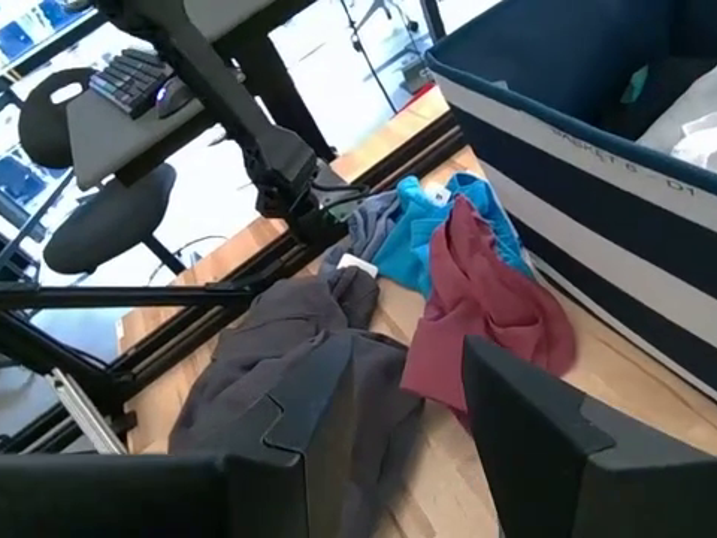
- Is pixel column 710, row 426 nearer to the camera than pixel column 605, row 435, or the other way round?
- That's pixel column 605, row 435.
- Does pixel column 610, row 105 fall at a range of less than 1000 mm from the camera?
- yes
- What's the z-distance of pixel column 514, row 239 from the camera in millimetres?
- It's about 519 mm away.
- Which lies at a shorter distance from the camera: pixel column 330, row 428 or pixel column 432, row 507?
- pixel column 330, row 428
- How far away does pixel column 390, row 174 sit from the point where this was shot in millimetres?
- Approximately 733 mm.
